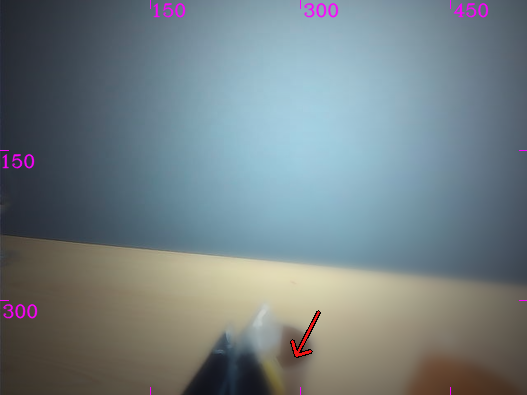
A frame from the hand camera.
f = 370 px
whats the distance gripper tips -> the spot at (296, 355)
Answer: 35.5cm.
